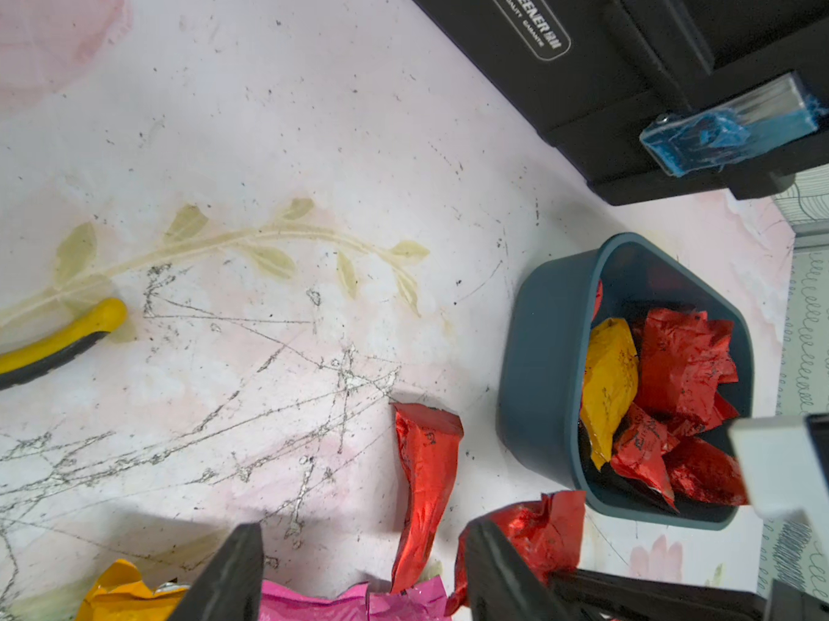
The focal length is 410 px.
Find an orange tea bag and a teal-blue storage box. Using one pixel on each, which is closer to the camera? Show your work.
Orange tea bag: pixel (608, 381), depth: about 29.9 cm
Teal-blue storage box: pixel (541, 362), depth: about 25.4 cm
Compare the depths: 25.4 < 29.9
Closer: teal-blue storage box
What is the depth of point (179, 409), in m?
0.19
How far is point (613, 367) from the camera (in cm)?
30.5
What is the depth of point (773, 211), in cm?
56.5
